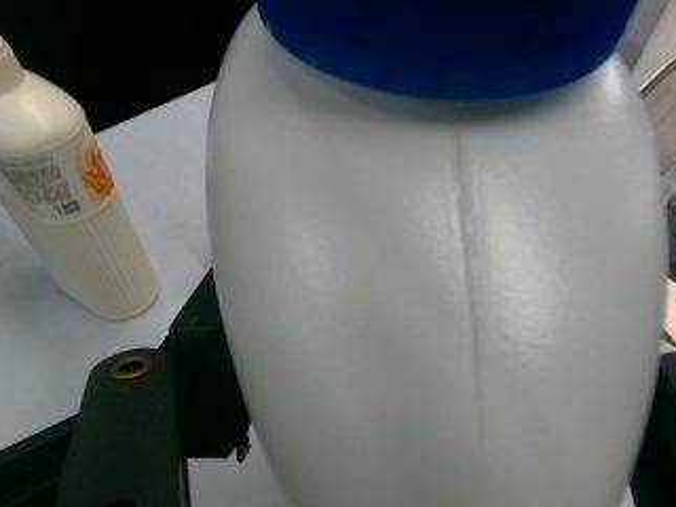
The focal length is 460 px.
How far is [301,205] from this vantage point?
63mm

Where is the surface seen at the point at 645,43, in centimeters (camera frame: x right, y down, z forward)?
(91.8, -62.8, 134.8)

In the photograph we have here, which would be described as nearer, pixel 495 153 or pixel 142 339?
pixel 495 153

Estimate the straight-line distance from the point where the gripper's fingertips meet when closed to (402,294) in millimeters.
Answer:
54

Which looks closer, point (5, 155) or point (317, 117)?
point (317, 117)

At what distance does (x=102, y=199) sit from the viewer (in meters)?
0.28

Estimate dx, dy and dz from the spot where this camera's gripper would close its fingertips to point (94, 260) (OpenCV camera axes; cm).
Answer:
(-17.5, -0.1, 19.9)

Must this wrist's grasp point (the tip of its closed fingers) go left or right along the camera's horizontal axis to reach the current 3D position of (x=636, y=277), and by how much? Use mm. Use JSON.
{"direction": "right", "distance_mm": 31}

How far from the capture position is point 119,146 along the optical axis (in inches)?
19.89

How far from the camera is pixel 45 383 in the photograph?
33.2cm

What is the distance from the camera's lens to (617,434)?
0.197 ft

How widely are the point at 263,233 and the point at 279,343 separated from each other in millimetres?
15

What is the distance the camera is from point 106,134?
1.704 ft

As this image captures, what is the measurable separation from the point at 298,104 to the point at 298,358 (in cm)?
3.6

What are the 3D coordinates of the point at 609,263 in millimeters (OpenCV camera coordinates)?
(37, 1, 61)

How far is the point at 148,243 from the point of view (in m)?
0.42

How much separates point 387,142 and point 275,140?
0.02m

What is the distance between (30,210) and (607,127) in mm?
302

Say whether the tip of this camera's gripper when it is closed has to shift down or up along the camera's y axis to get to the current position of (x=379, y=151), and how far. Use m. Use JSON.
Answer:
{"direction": "up", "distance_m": 0.020}

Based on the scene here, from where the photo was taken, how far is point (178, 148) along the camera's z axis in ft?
1.65

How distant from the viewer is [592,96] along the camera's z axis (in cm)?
6.8

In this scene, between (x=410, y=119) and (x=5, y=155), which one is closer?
(x=410, y=119)

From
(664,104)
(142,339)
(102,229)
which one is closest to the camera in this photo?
(102,229)

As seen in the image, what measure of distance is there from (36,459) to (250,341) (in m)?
0.04

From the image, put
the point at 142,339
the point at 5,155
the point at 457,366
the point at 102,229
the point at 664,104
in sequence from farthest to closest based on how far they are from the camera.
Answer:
the point at 664,104 > the point at 142,339 > the point at 102,229 > the point at 5,155 > the point at 457,366

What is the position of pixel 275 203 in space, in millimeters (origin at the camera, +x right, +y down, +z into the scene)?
(-9, -7, 64)

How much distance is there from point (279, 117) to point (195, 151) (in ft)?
1.54
